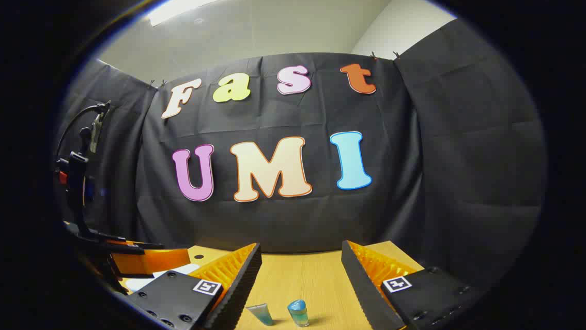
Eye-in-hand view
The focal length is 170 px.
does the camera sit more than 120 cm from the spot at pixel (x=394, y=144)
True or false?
False
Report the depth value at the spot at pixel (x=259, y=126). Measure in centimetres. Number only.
80.2
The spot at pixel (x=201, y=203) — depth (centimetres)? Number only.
73.4
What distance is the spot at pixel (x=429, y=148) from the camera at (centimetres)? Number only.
67.2
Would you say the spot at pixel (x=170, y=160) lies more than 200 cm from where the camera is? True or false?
False
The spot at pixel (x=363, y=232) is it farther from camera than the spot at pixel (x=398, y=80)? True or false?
False
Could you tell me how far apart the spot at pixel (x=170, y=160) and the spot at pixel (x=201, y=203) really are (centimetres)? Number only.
35.0
